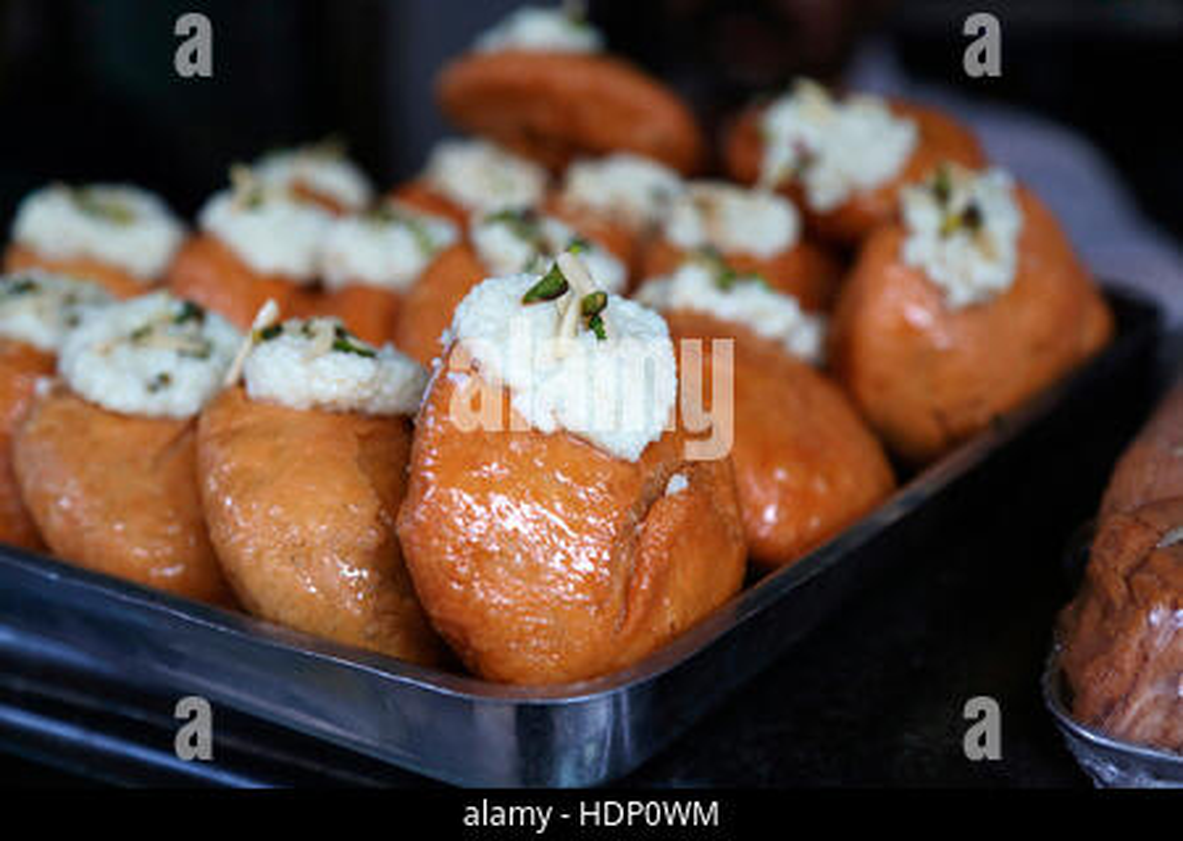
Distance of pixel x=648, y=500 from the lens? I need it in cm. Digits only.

36.6

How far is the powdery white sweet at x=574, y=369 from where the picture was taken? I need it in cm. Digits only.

34.9

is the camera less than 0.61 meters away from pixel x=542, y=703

yep

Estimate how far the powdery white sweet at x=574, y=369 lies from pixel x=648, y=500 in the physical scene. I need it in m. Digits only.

0.034

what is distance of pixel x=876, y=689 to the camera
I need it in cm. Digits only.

40.5

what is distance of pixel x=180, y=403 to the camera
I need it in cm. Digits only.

42.1

